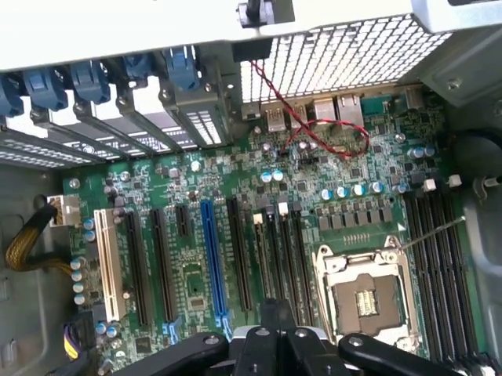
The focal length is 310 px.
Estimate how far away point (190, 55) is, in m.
0.131
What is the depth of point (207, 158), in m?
0.254
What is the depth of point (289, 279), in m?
0.247
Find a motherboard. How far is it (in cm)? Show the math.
Position in the image: (189, 236)
Opposite edges: (73, 285), (454, 220)
Size in pixels = sqrt((454 - 73)**2 + (285 - 220)**2) = 387 px
Actual size ~ 30.7 cm
Depth = focal length * actual size / size in pixels = 310 * 30.7 / 387 = 24.6 cm
